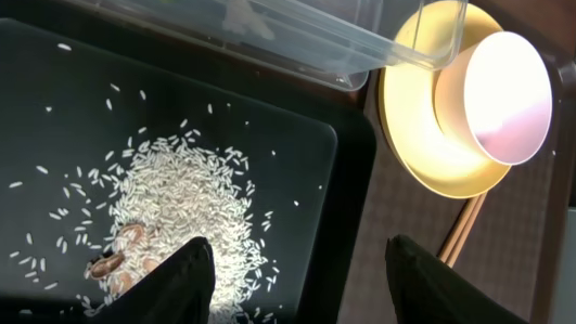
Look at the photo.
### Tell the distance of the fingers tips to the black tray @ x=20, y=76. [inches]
8.2 inches

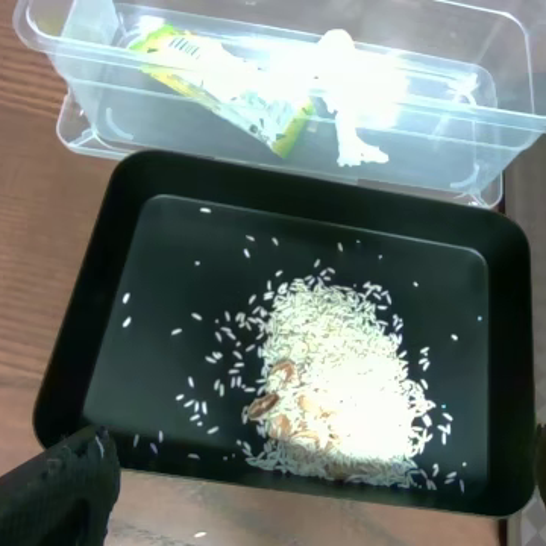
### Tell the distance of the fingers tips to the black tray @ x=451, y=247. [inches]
11.1 inches

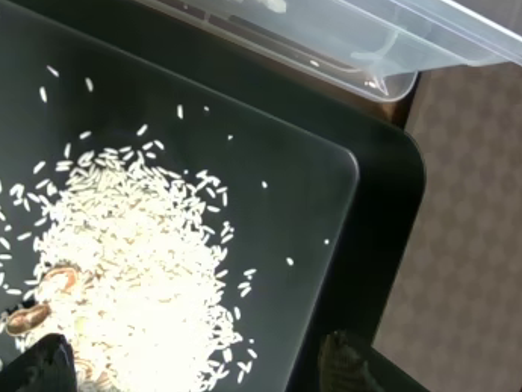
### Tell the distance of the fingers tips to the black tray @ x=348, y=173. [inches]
7.9 inches

